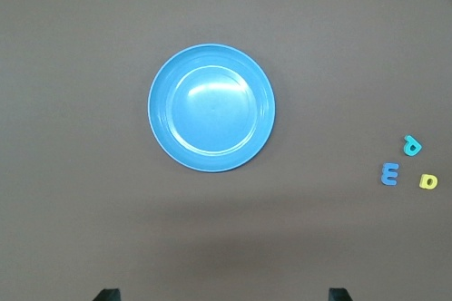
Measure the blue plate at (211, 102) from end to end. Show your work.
True size ≈ 19.6 cm
Opposite edges: (166, 63), (256, 152)
Size in the image = √((256 - 166)² + (152 - 63)²) = 127 px
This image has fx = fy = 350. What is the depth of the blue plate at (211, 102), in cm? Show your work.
Distance = focal length × true size / size in the image = 350 × 19.6 / 127 = 54.0 cm
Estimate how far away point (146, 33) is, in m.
0.554
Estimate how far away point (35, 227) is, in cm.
59.0
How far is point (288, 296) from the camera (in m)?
0.608
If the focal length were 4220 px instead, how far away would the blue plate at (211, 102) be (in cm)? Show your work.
Distance = focal length × true size / size in the image = 4220 × 19.6 / 127 = 651.3 cm
